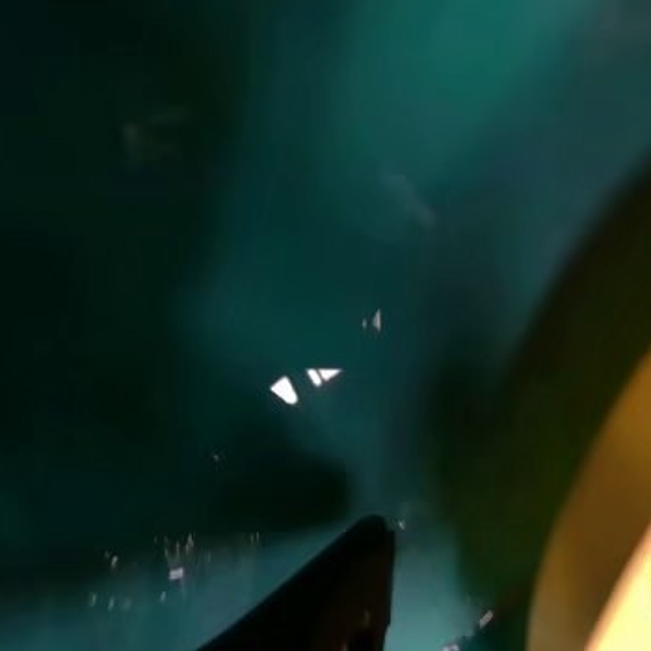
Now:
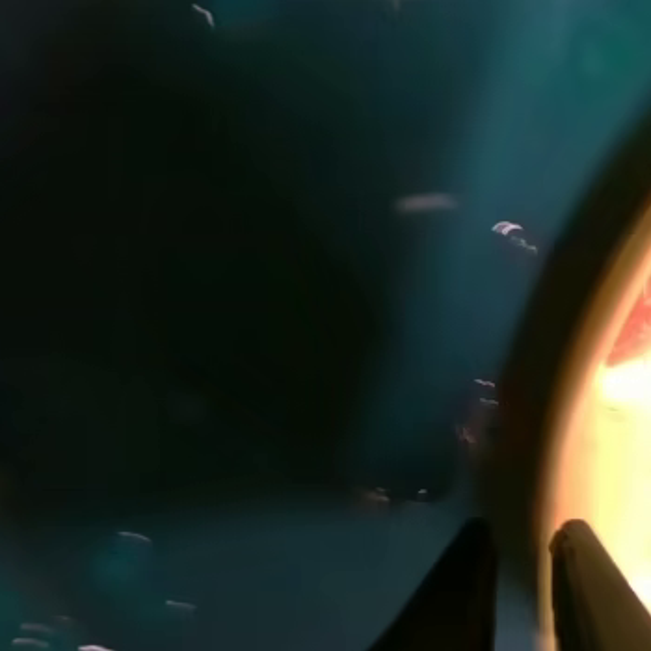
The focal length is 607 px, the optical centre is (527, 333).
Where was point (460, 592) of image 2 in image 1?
on the gripper
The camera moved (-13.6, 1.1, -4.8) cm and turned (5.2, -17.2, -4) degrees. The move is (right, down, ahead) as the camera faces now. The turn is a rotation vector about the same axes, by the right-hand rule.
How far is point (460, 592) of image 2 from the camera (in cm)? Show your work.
Match in image 1: it moves with the camera, so can't triangulate
Estimated depth ≈ 6.9 cm
